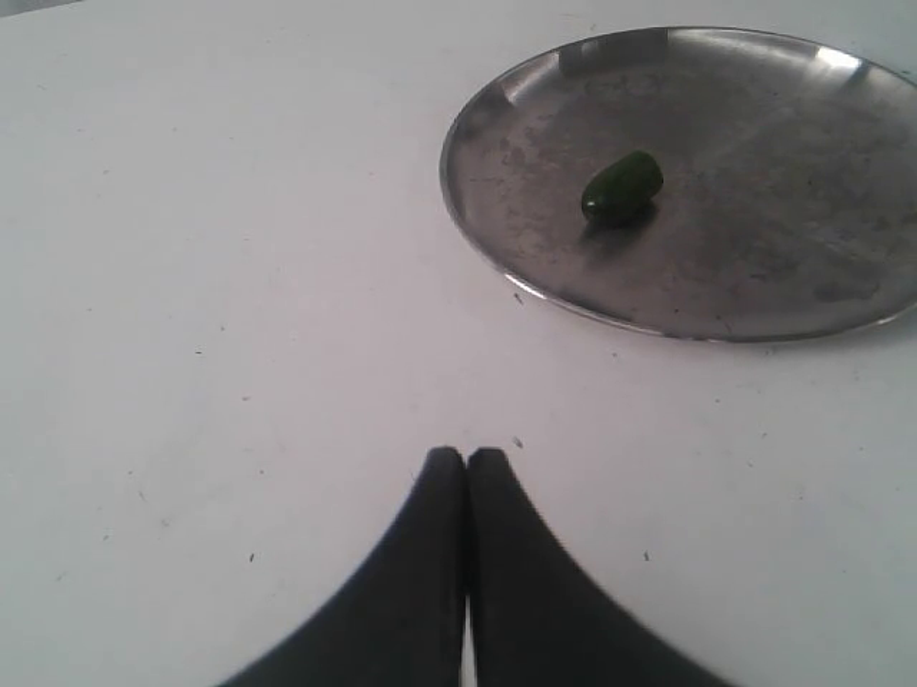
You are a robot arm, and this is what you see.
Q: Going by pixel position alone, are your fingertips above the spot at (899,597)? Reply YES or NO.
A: YES.
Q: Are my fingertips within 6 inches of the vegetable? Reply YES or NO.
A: NO.
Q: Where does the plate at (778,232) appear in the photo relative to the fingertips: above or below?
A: Above.
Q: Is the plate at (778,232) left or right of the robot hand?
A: Right.
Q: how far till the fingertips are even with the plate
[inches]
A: About 8.2 inches.
